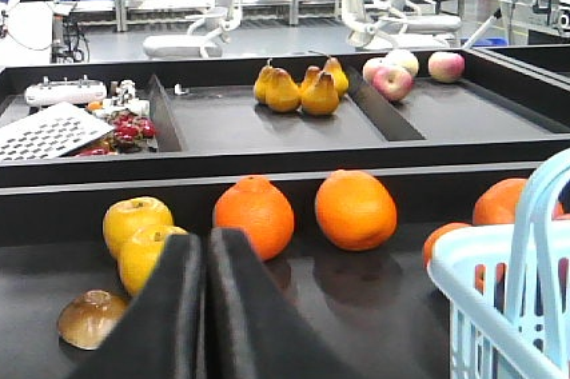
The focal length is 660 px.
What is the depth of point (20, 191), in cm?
79.5
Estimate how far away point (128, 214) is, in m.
0.729
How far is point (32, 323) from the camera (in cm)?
64.0
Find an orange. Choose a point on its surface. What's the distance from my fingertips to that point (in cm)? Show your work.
Where the fingertips would meet: at (205, 276), depth ≈ 12.0 cm
Orange: at (354, 206), depth ≈ 73.7 cm
Forward = object depth - fingertip depth = 73.7 - 12.0 = 61.7 cm
Right of the fingertips ≈ 16.8 cm
Down from the fingertips ≈ 7.5 cm
Total distance = √(forward² + right² + down²) = √(61.7² + 16.8² + 7.5²) = 64.4 cm
